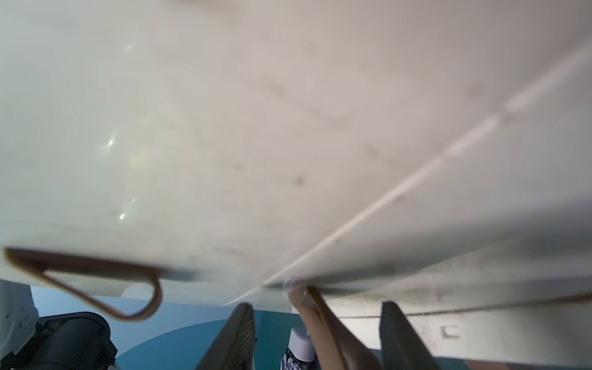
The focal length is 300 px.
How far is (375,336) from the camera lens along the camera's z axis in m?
0.166

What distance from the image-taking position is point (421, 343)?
0.077m

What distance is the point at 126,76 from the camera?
3.2 cm

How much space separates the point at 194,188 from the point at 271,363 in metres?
0.645

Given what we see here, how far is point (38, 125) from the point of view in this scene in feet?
0.123

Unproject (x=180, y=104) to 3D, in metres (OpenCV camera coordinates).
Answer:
(-0.013, -0.009, 0.034)

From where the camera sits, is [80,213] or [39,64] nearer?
[39,64]

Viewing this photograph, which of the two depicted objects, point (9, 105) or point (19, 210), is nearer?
point (9, 105)

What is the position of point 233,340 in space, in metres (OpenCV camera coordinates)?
(-0.015, 0.036, 0.079)

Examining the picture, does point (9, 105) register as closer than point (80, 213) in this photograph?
Yes

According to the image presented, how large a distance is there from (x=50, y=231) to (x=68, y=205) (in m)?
0.018

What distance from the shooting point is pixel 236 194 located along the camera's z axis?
4.8 cm

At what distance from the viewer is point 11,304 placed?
0.325 m

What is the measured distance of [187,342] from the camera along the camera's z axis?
2.485 ft

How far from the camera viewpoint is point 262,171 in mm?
41

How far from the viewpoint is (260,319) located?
764mm

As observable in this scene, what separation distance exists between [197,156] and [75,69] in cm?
1.5

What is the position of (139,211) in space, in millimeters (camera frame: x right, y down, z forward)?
(-28, 4, 55)
